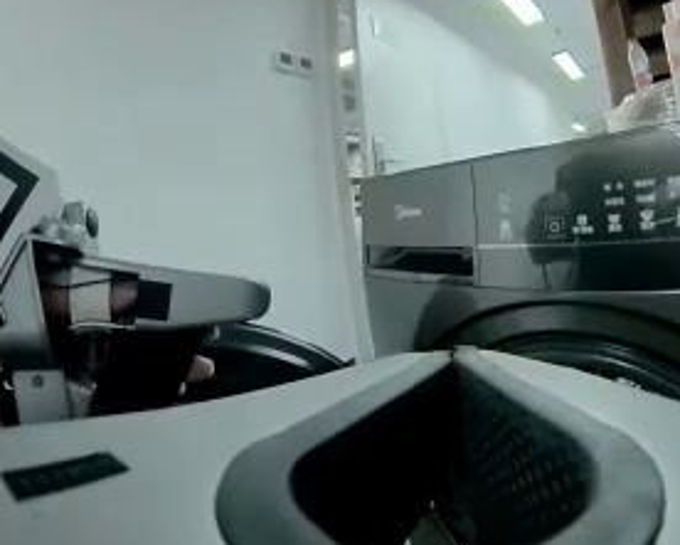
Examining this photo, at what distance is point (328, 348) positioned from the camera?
1765mm

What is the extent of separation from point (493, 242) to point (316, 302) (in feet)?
4.626

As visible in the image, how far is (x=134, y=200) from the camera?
3.934 ft

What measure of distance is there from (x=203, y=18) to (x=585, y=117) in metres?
4.713

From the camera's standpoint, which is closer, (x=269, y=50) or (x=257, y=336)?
(x=257, y=336)

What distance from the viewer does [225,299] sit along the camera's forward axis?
209 mm

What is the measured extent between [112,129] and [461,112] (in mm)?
2219

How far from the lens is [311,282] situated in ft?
5.564

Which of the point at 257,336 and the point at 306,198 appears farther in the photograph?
the point at 306,198

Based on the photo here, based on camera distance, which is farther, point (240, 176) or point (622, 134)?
point (240, 176)

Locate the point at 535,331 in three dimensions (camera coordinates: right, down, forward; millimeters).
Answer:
(181, 64, 329)

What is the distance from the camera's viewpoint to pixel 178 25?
1186mm

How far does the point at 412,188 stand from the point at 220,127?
1169 mm

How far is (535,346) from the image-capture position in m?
0.335

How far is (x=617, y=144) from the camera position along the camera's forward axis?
0.747 ft

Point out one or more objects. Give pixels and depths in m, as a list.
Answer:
- control panel (676, 198): 0.201 m

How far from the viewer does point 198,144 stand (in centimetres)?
131.7

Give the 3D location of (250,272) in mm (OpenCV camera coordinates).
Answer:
(-344, 5, 1504)
